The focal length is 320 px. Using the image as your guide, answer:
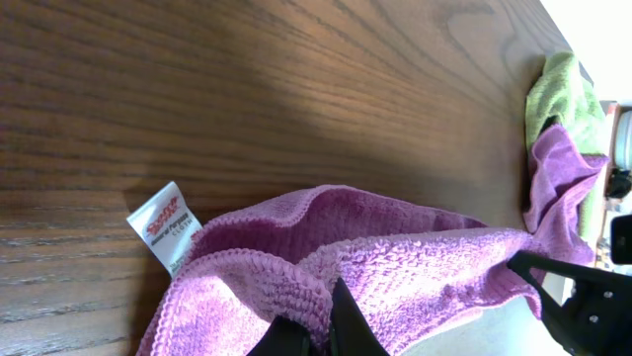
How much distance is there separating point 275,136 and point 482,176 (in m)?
0.26

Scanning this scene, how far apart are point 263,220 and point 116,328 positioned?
0.07m

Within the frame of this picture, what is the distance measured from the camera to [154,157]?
0.12 m

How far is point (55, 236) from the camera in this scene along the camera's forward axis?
10.3cm

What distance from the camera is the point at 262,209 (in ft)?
0.48

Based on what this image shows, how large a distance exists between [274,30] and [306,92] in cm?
3.3

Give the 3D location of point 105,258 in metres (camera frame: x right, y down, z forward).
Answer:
(-0.076, 0.029, 0.114)

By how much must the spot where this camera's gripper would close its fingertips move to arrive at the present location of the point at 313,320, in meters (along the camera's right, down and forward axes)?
(0.000, -0.002, -0.025)

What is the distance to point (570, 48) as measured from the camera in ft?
1.76

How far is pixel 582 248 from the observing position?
46.7 centimetres

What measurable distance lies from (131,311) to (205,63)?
0.10 metres

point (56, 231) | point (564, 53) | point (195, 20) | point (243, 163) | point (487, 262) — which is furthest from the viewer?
point (564, 53)

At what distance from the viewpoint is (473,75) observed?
0.30m

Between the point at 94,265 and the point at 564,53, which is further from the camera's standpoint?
the point at 564,53

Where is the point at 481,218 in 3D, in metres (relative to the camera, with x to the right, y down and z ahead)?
(0.176, 0.043, 0.346)

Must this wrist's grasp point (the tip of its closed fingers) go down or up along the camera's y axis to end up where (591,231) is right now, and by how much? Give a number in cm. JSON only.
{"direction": "down", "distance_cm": 5.3}

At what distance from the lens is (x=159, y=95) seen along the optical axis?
4.72 inches

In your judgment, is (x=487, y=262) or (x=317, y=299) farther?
(x=487, y=262)

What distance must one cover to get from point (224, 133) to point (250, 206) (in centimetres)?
3.5

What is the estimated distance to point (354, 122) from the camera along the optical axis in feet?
0.63

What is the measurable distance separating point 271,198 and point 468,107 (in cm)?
22.5

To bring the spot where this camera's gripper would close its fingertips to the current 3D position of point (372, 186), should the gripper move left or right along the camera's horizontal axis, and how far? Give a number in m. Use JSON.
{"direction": "right", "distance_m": 0.037}

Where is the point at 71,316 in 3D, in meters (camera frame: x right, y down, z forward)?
(-0.085, 0.047, 0.109)

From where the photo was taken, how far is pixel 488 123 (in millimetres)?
330

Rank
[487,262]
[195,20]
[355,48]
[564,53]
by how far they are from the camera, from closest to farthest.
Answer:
[195,20] → [355,48] → [487,262] → [564,53]

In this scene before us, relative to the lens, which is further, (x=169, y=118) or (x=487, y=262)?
(x=487, y=262)

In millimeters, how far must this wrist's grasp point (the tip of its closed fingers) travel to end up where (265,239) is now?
57
